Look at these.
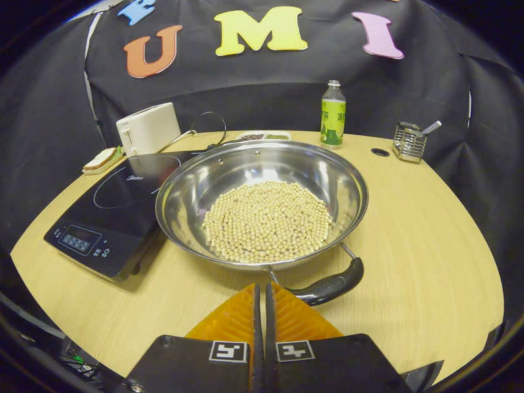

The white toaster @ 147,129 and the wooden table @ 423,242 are 28.1 inches apart.
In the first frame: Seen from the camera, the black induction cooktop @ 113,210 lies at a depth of 11.0 inches.
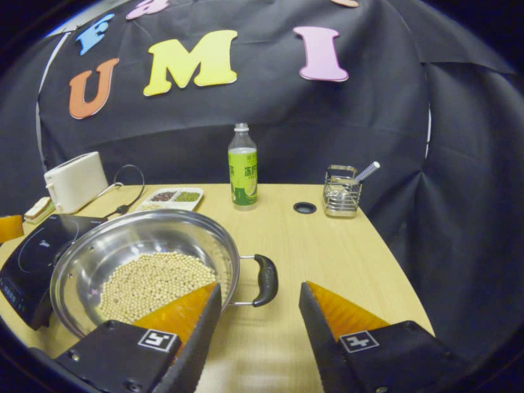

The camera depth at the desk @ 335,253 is 12.8 inches.
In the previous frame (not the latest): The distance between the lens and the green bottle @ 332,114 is 17.9 inches.
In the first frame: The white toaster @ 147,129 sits 20.1 inches from the camera.
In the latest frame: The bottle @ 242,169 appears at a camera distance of 16.8 inches.
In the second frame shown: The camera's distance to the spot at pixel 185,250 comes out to 11.8 inches.
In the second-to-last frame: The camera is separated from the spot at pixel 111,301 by 7.3 inches.
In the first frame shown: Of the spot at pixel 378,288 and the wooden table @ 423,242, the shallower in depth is the spot at pixel 378,288.
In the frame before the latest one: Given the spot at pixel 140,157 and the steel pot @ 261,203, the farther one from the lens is the spot at pixel 140,157.
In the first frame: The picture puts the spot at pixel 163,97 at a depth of 28.6 inches.
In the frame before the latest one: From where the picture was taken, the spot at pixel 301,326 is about 3.4 inches away.
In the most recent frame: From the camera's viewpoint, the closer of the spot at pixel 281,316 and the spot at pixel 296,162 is the spot at pixel 281,316.
